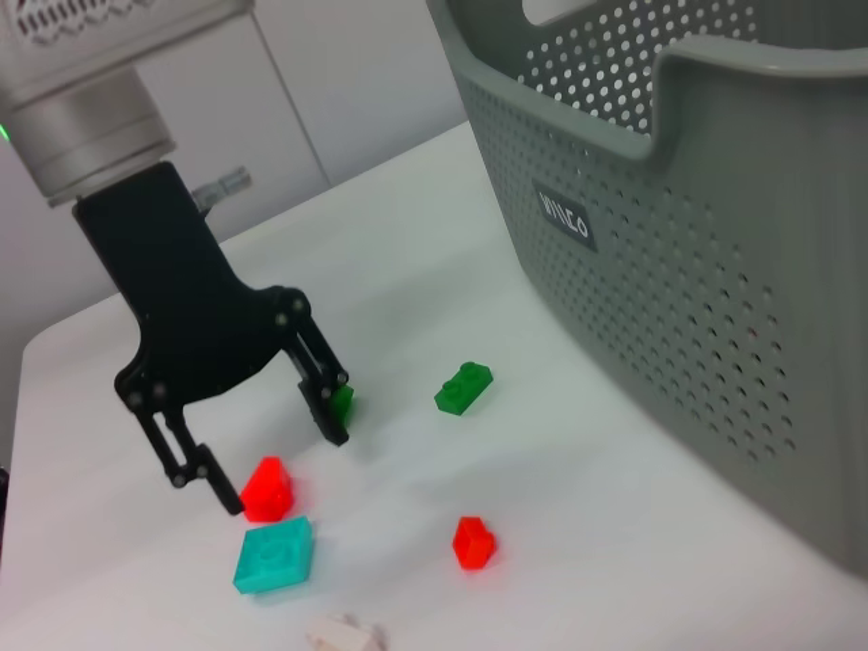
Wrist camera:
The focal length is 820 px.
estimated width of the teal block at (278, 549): 35 mm
